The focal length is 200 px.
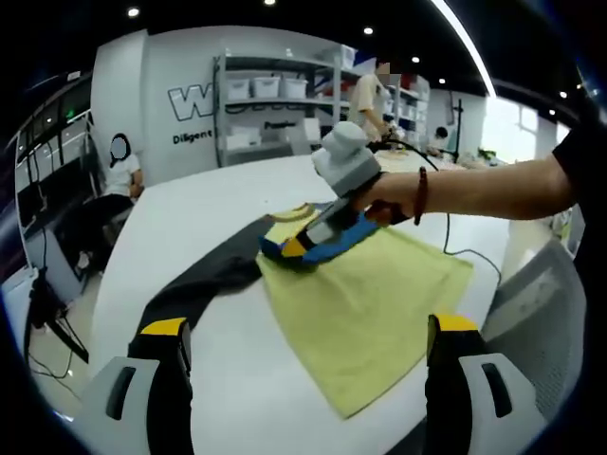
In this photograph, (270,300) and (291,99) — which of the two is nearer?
(270,300)

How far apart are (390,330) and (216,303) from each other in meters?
0.247

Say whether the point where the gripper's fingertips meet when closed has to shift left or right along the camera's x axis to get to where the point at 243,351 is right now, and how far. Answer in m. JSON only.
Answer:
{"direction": "left", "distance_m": 0.075}

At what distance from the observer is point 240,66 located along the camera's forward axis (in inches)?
72.78

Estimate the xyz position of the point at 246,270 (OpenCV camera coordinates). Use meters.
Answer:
(-0.102, 0.072, 0.317)

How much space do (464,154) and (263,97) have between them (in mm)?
3060

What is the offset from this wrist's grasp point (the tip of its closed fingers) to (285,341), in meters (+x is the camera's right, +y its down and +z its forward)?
(-0.025, 0.090, 0.093)

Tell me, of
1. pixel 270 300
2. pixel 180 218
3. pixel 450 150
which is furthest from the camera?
pixel 450 150

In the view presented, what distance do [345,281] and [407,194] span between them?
0.545 feet

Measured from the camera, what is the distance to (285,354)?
202 millimetres

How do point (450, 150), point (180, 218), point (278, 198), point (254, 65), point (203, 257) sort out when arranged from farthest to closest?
1. point (254, 65)
2. point (450, 150)
3. point (278, 198)
4. point (180, 218)
5. point (203, 257)

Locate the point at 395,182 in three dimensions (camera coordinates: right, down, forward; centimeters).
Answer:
(10.1, -5.1, 21.2)

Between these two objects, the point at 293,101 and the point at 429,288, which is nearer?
the point at 429,288

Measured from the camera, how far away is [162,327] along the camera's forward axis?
0.246 feet

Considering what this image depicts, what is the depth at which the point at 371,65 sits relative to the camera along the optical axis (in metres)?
3.002

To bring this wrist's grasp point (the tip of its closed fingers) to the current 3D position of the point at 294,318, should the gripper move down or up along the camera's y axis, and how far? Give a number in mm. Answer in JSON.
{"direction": "down", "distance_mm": 71}

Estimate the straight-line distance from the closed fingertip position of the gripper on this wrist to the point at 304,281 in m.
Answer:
0.185

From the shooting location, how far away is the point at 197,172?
90.19 inches

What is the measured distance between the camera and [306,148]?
7.168ft

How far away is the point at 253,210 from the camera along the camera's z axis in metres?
0.531

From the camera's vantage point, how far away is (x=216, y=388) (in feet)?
0.499

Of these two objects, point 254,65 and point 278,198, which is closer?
point 278,198

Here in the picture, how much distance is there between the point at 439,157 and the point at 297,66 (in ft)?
7.021

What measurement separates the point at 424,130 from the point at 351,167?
5.393 m

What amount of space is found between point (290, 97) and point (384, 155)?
141.8 cm

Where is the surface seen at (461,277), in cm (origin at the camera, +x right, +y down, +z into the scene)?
(29.5, 9.7, 29.5)

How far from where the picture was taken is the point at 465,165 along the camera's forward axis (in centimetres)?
231.5
